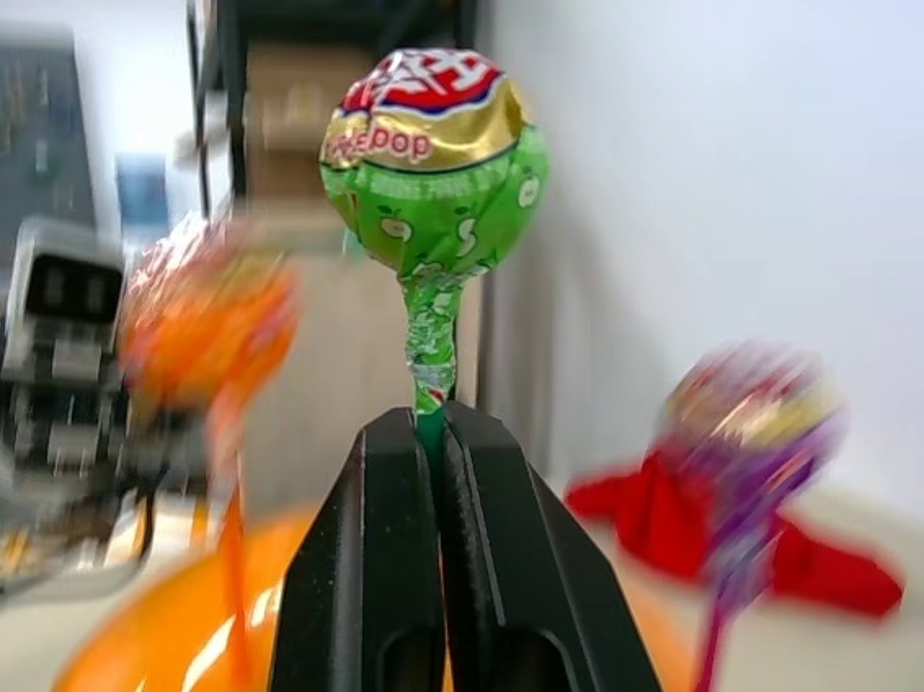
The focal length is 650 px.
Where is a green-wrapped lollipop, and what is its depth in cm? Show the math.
Location: (431, 150)
Opposite edges: (367, 252), (544, 180)
Size in pixels = sqrt((544 - 367)**2 + (252 - 180)**2) = 191 px
Real size ~ 2.9 cm
Depth = focal length * real size / size in pixels = 650 * 2.9 / 191 = 9.9 cm
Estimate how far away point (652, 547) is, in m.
0.501
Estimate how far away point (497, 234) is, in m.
0.095
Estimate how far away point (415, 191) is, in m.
0.093
